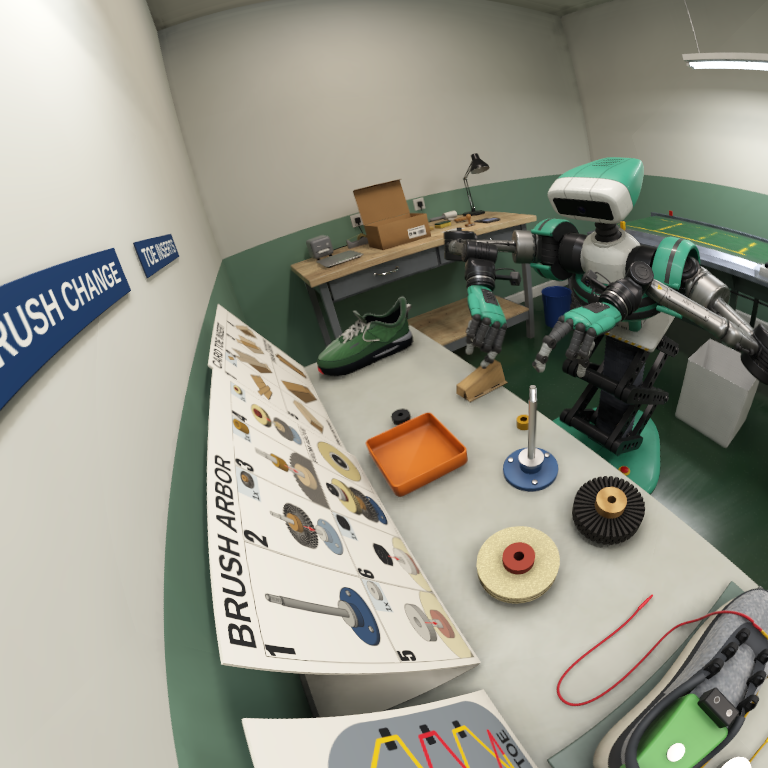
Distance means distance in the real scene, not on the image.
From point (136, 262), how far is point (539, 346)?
8.132 ft

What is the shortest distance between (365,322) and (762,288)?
1.968 m

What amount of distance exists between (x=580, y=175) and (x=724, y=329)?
1.608ft

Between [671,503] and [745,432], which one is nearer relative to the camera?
[671,503]

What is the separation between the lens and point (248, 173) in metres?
1.893

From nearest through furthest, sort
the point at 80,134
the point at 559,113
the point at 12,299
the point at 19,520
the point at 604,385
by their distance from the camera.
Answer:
the point at 19,520, the point at 12,299, the point at 80,134, the point at 604,385, the point at 559,113

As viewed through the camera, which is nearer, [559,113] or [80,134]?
[80,134]

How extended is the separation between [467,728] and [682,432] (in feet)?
6.211

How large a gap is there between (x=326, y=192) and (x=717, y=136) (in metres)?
3.026

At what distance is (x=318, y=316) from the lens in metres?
2.388

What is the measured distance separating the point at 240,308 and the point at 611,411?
2110mm

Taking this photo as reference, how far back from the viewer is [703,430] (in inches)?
53.00

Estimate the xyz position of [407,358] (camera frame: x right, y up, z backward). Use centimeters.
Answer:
(6.0, 6.5, -93.3)

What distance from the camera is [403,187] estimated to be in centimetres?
230.2

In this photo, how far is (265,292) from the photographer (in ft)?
7.445

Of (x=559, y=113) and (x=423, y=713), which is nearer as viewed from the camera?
(x=423, y=713)

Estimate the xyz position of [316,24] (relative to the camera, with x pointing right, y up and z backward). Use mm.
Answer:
(-441, 2350, -1542)

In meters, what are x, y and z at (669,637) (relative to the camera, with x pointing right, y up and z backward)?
(0.326, -0.289, -0.255)

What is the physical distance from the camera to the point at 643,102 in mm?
1878

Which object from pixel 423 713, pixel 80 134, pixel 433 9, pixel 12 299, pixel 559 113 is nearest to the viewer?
pixel 12 299

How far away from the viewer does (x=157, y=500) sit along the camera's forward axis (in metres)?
0.268

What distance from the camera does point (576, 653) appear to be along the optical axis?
0.289 meters

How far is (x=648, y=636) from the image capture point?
269 millimetres
